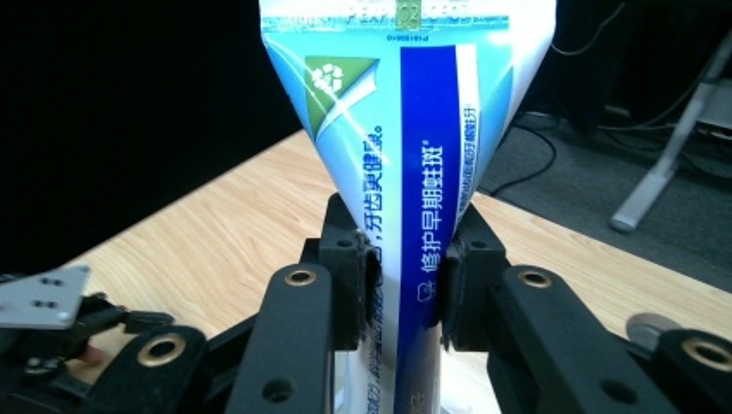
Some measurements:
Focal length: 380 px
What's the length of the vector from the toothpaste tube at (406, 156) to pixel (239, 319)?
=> 344 millimeters
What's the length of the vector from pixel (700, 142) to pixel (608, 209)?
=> 641 millimeters
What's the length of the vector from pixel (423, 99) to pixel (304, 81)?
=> 24 millimeters
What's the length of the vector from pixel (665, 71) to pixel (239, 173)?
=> 1723 millimeters
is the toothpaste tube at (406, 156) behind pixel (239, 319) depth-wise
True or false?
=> False
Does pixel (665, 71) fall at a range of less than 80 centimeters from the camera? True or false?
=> False
